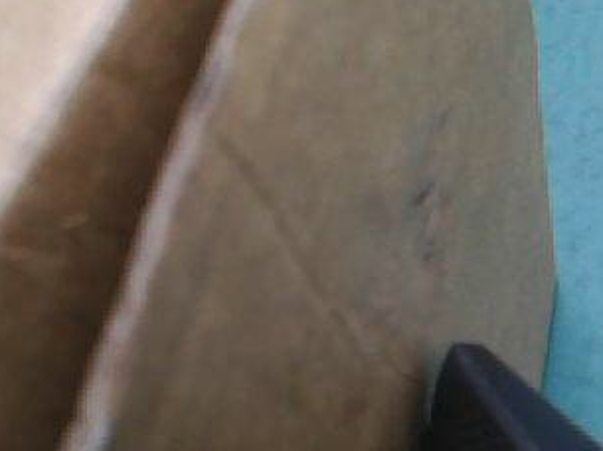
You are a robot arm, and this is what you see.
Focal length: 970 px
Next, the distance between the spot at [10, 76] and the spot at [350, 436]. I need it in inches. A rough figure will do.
2 inches

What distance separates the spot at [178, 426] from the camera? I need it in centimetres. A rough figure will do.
7 centimetres

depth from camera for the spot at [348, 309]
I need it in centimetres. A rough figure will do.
9 centimetres

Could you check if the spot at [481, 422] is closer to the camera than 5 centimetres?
no

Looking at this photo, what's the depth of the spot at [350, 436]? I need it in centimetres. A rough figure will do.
10 centimetres

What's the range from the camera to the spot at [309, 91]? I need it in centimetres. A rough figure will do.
8 centimetres

